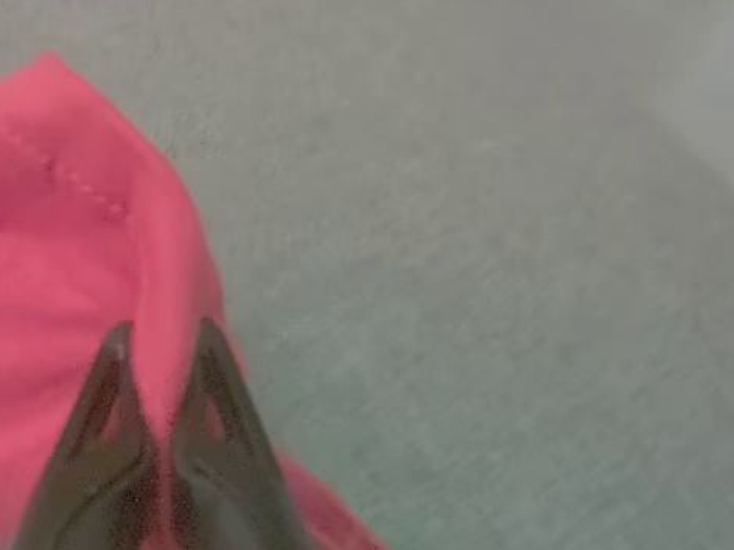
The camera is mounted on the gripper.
I'd like the distance from the camera to the spot at pixel <450, 432>. Answer: 18.5 centimeters
does the spot at pixel <465, 420> exceed 8.2 centimeters in distance from the camera
(yes/no) Answer: yes
How far from the camera would you say the spot at pixel <583, 199> is? Answer: 24.4 centimeters
distance from camera to the spot at pixel <33, 184>? Answer: 14.3 centimeters
